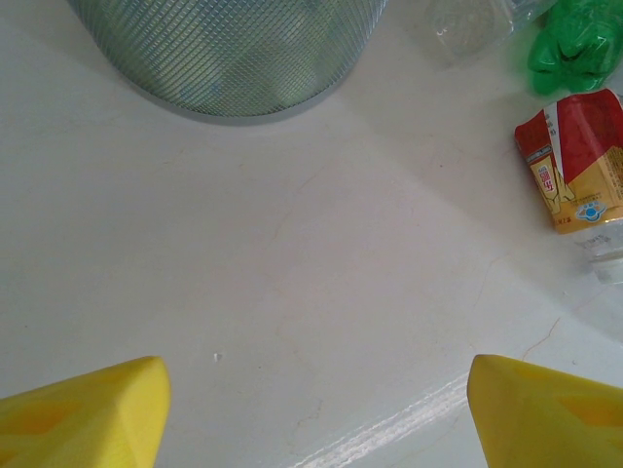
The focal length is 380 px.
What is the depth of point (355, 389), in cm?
25.2
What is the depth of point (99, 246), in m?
0.25
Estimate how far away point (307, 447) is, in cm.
24.1
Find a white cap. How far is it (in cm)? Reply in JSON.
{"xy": [608, 267], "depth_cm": 26.3}
